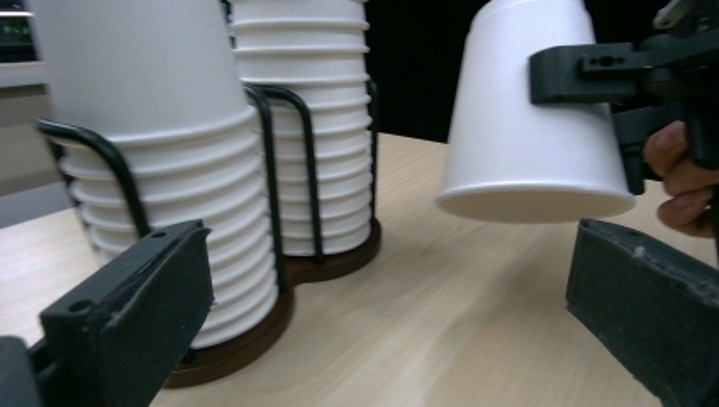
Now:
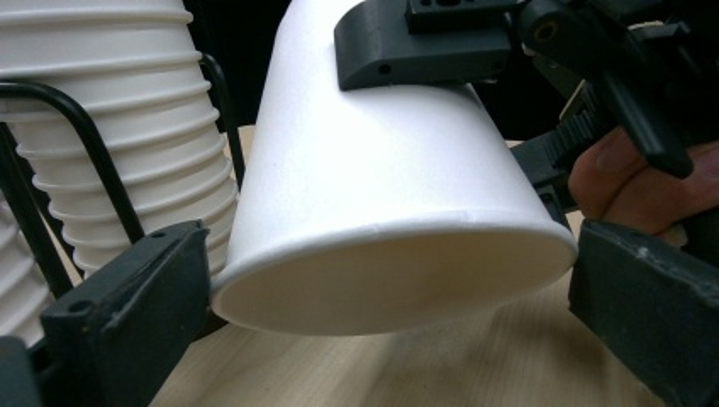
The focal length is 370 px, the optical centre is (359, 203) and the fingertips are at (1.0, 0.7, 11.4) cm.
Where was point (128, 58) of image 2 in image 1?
[332, 77]
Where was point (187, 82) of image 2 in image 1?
[359, 96]
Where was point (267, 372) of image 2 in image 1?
[388, 305]
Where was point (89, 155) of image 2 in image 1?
[305, 138]
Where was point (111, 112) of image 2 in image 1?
[318, 111]
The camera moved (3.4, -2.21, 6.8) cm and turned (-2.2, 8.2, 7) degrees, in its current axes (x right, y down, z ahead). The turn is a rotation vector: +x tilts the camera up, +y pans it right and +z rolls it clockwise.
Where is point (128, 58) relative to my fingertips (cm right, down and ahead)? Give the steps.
Same point in image 1: (332, 77)
Lens distortion: small
With the camera's turn undone = (332, 77) rotated by (2.2, -8.2, -7) degrees = (260, 65)
Disparity in x = 260 - 128 = 132 px
Pixels from centre = 260 - 359 = -99 px
Depth = (focal length * move right - pixels from centre * move ahead) / disparity = (370 * 3.4 - (-99) * 6.8) / 132 = (1258 - (-673.2)) / 132 = 1931.2 / 132 = 14.6 cm
Right of the camera: about -9.3 cm
Down from the camera: about -5.8 cm
Offset = (right, down, depth) - fingertips = (-9.3, -5.8, 14.6) - (1.0, 0.7, 11.4) = (-10.3, -6.5, 3.2) cm
Between the fingers? no
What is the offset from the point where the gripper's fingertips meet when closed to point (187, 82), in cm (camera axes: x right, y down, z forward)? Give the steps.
Same point in image 1: (359, 96)
Lens distortion: small
With the camera's turn undone = (359, 96) rotated by (2.2, -8.2, -7) degrees = (291, 83)
Disparity in x = 291 - 187 = 104 px
Pixels from centre = 291 - 359 = -68 px
Depth = (focal length * move right - pixels from centre * move ahead) / disparity = (370 * 3.4 - (-68) * 6.8) / 104 = (1258 - (-462.4)) / 104 = 1720.4 / 104 = 16.5 cm
Right of the camera: about -7.8 cm
Down from the camera: about -5.5 cm
Offset = (right, down, depth) - fingertips = (-7.8, -5.5, 16.5) - (1.0, 0.7, 11.4) = (-8.8, -6.2, 5.1) cm
Between the fingers? no
